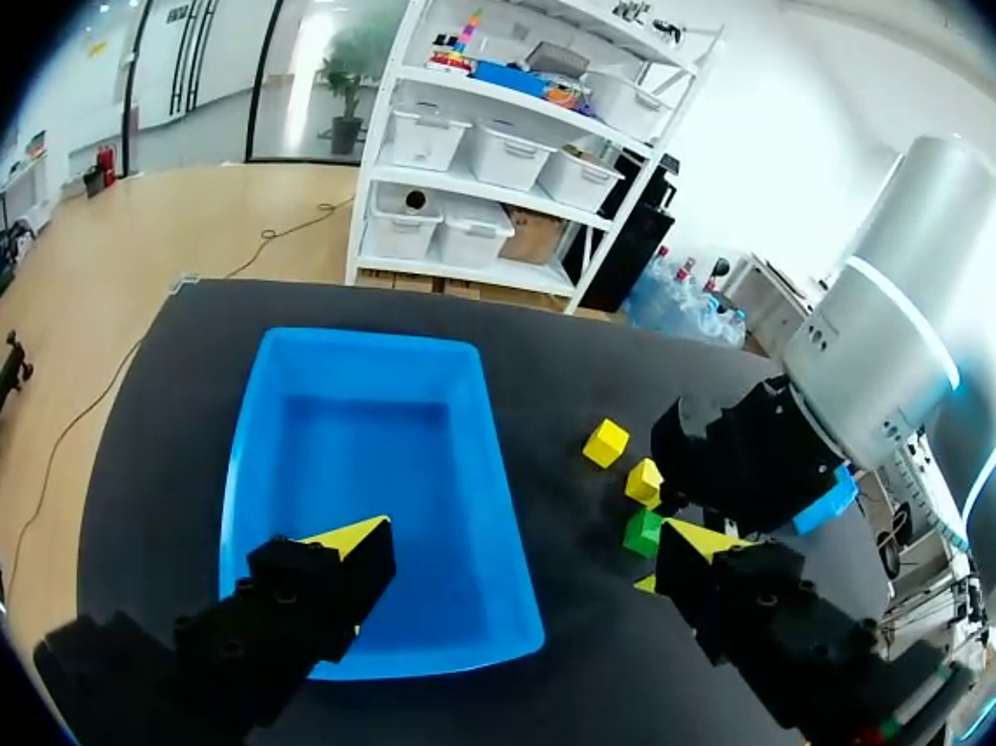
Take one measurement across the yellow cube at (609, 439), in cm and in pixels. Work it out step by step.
Physical size ≈ 4.1 cm
Edge pixels: (595, 461), (618, 426)
Apparent size = √((618 - 595)² + (461 - 426)²) = 42 px
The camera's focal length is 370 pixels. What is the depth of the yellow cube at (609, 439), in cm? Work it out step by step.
Distance = focal length · physical size / apparent size = 370 · 4.1 / 42 = 36.1 cm
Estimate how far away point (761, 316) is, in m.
2.61
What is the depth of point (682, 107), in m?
1.06
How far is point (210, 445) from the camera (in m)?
0.21
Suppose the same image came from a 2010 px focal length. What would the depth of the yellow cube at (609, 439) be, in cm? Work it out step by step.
Distance = focal length · physical size / apparent size = 2010 · 4.1 / 42 = 196.2 cm
